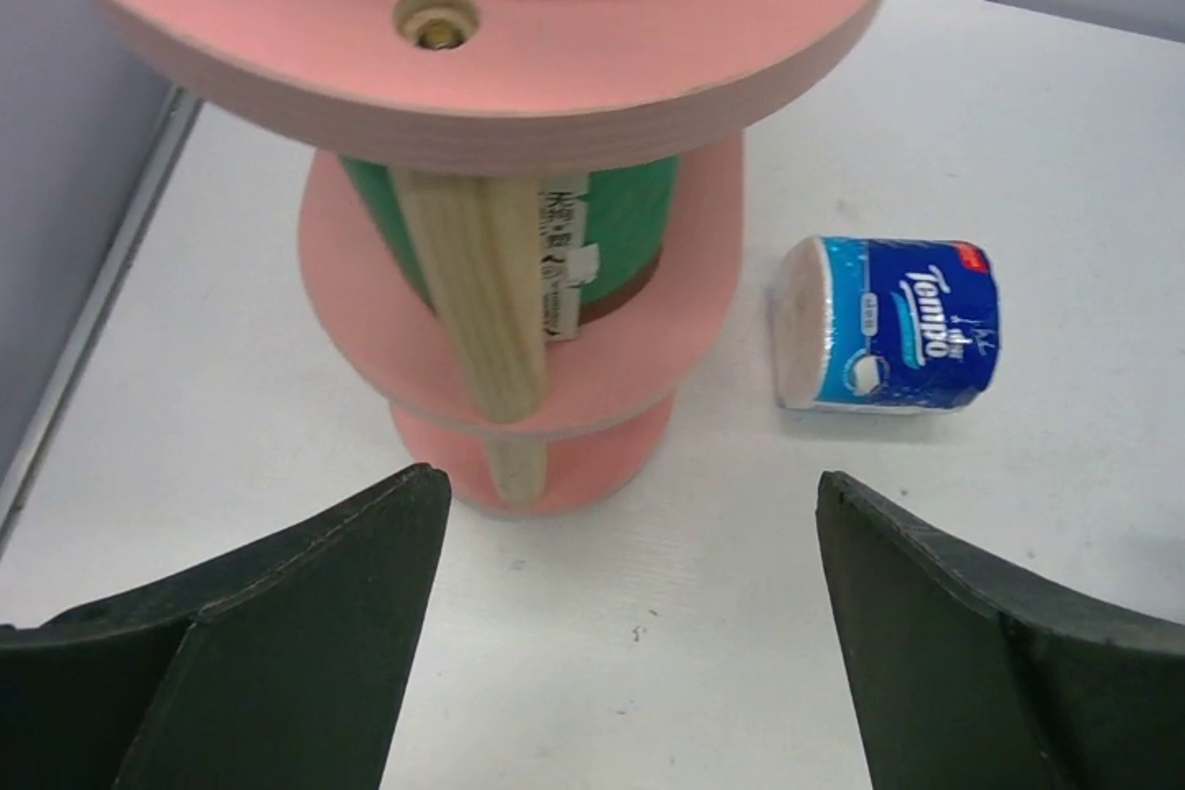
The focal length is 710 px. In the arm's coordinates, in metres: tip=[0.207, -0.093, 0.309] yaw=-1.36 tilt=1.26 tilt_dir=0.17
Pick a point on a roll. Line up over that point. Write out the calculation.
Roll: at (886, 305)
Spot straight below the gripper: (579, 613)
Gap right in the image ≈ 0.162 m
Gap up in the image ≈ 0.163 m
Image right, in the arm's axes = (cos(yaw), sin(yaw)) = (cos(-1.36), sin(-1.36)) = (0.209, -0.978)
Image up, in the arm's axes = (-sin(yaw), cos(yaw)) = (0.978, 0.209)
Move = gap right * image right + gap up * image up = 0.162 * (0.209, -0.978) + 0.163 * (0.978, 0.209) = (0.193, -0.124) m
Goal = tip + move = (0.207, -0.093) + (0.193, -0.124) = (0.400, -0.217) m
Length of the move = sqrt(0.193^2 + (-0.124)^2) = 0.229 m
Lined up to begin with (within 0.02 m)? 0.229 >= 0.02, so no
